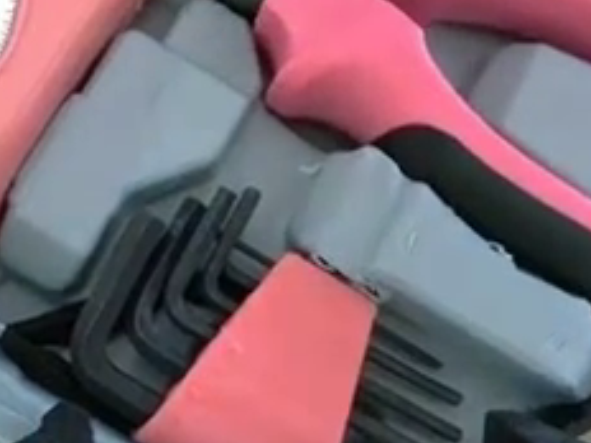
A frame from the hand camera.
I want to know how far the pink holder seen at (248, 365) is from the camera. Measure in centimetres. about 10.6 centimetres
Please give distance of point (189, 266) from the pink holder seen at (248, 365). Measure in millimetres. about 16 millimetres
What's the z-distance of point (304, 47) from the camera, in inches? about 4.9 inches
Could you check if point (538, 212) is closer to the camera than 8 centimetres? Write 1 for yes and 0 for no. 0
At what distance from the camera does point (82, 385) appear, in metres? about 0.106 metres
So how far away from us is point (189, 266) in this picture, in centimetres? about 11.2 centimetres
